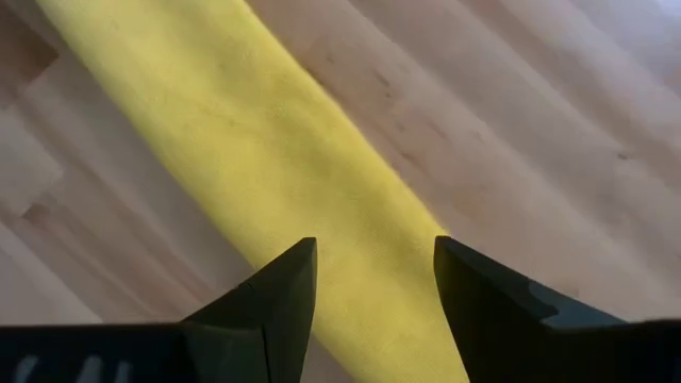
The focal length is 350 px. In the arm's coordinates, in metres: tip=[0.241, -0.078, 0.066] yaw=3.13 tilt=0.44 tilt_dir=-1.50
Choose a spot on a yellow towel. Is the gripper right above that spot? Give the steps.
Yellow towel: at (256, 142)
Spot straight below the gripper: (372, 238)
Error right in the image ≈ -0.064 m
Error up in the image ≈ 0.053 m
Image right, in the arm's axes = (cos(yaw), sin(yaw)) = (cos(3.13), sin(3.13)) = (-1.000, 0.012)
Image up, in the arm's axes = (-sin(yaw), cos(yaw)) = (-0.012, -1.000)
Move = error right × image right + error up × image up = -0.064 × (-1.000, 0.012) + 0.053 × (-0.012, -1.000) = (0.063, -0.054) m
Target = tip + move = (0.241, -0.078) + (0.063, -0.054) = (0.304, -0.132) m
Length of the move = √(0.063² + (-0.054)²) = 0.083 m
Lined up (within 0.02 m)? 0.083 ≥ 0.02, so no
